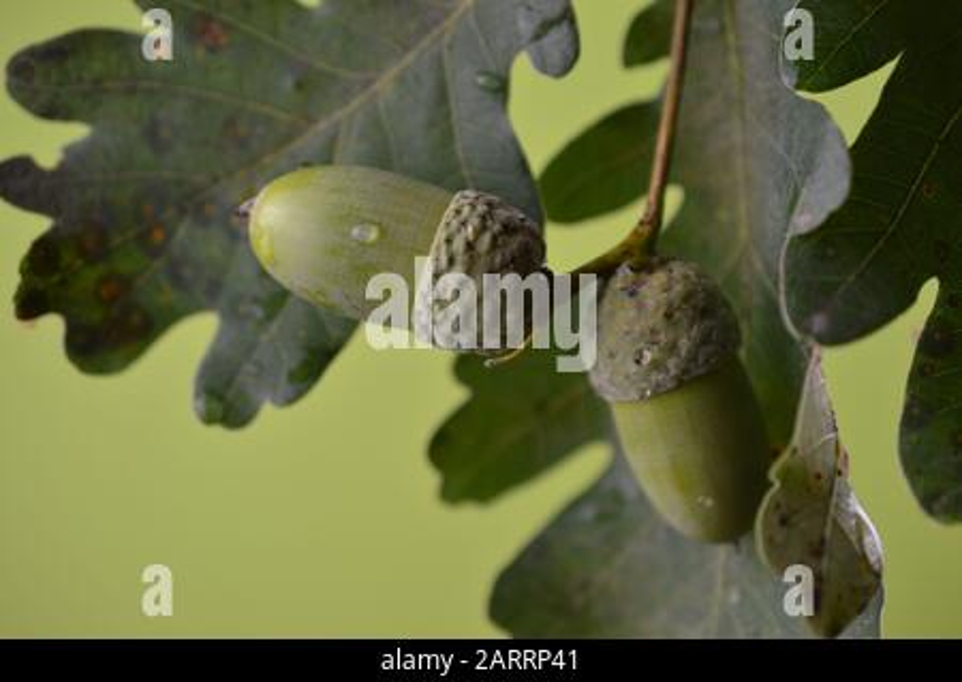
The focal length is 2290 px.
Between the acorn at (385, 238) and the cluster of acorn at (638, 326), who has larger size in reality?
The cluster of acorn
How wide is the acorn at (385, 238) where the fingers would close on it? No need to be exact. Say it as you would aloud.
Fourteen millimetres
How wide is the acorn cap at (477, 253), so I know how far to open the claw? No need to be exact. Say it as you would aloud.
Fifteen millimetres
depth of the acorn at (385, 238)
No need to be exact. Say it as you would aloud.
Two hundred twenty millimetres
